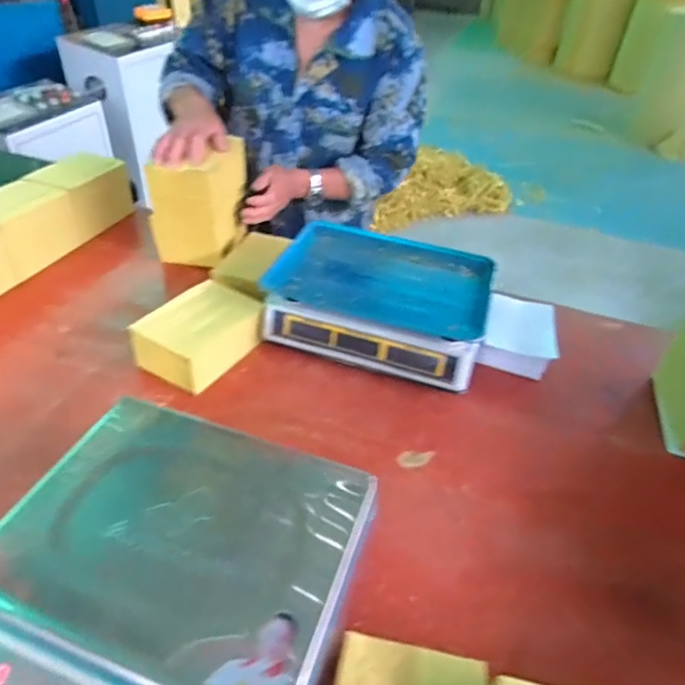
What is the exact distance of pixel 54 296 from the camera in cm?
84.4

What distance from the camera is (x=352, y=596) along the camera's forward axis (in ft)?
1.68

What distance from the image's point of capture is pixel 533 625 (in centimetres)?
50.1

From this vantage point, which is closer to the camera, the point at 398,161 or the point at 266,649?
the point at 266,649

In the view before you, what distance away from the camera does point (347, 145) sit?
3.445 ft

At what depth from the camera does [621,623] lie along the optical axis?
1.672 feet

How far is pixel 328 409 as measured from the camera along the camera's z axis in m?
0.70

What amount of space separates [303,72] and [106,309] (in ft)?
1.87

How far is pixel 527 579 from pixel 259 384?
411 millimetres

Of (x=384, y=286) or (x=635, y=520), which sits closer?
(x=635, y=520)

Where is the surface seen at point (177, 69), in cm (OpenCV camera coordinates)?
(-33.2, -54.9, 102.4)

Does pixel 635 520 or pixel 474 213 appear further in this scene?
pixel 474 213

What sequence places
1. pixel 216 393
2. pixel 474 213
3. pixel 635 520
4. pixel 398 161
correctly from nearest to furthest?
pixel 635 520 < pixel 216 393 < pixel 398 161 < pixel 474 213

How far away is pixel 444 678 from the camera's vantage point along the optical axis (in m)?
0.43

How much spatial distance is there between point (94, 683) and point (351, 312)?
512 millimetres

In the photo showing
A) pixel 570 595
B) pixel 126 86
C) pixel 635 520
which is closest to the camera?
pixel 570 595

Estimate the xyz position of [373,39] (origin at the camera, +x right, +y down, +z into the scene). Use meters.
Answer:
(0.058, -0.562, 0.944)

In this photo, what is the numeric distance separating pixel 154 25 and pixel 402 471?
2.45 meters

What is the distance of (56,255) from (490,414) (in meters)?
0.79

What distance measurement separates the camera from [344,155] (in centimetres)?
106.0

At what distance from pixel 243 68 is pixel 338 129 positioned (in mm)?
219

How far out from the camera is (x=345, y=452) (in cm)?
64.4

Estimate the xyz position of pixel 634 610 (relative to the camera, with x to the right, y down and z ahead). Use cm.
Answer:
(29.7, 27.3, 51.8)
